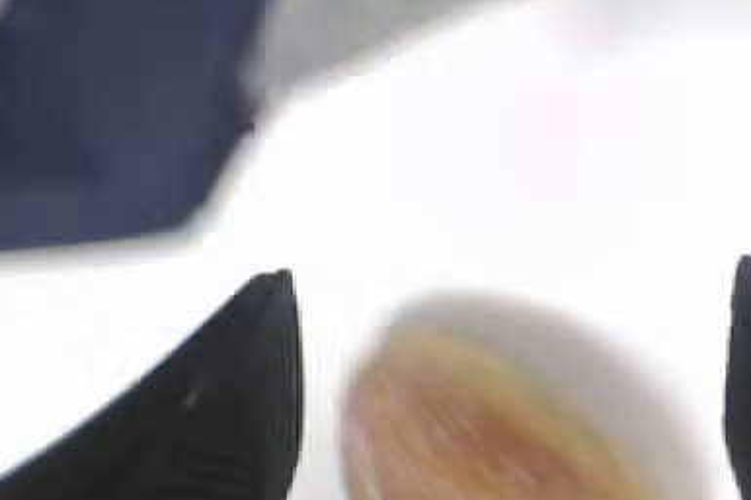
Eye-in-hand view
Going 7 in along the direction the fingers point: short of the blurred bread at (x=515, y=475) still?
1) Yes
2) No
2
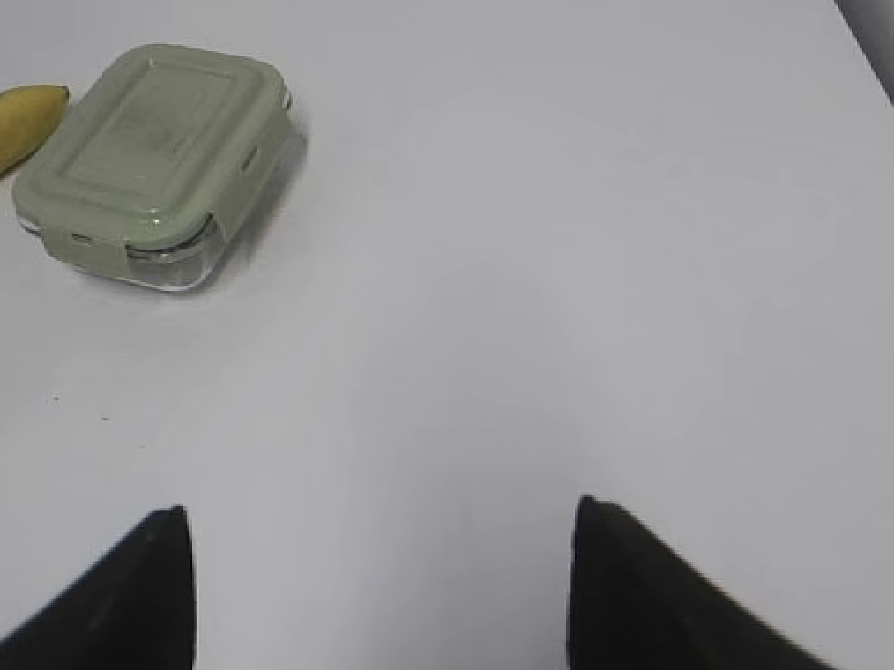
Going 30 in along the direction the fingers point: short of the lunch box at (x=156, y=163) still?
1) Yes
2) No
2
